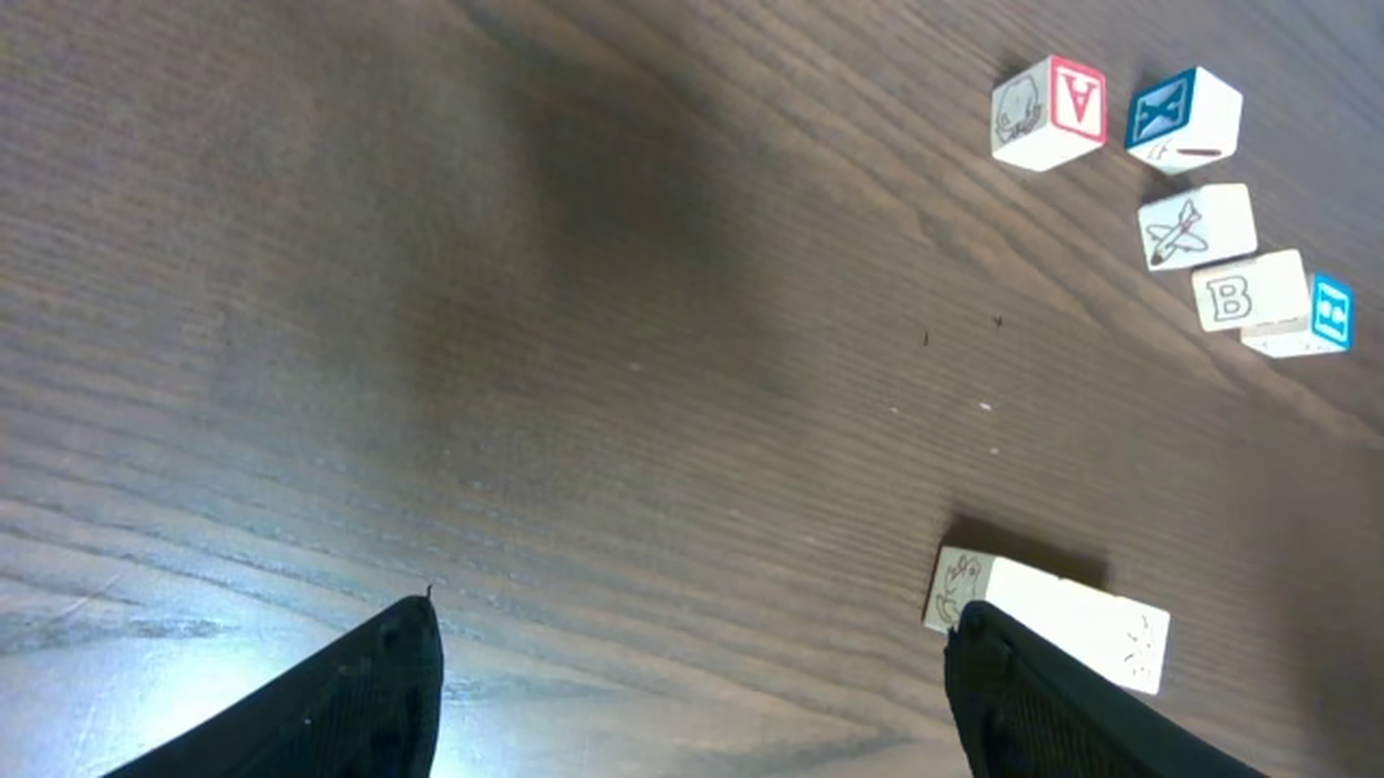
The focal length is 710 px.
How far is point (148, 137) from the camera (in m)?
0.181
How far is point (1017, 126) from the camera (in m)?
0.277
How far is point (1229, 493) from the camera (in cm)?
32.9
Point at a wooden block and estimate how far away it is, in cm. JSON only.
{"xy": [1199, 223], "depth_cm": 29.7}
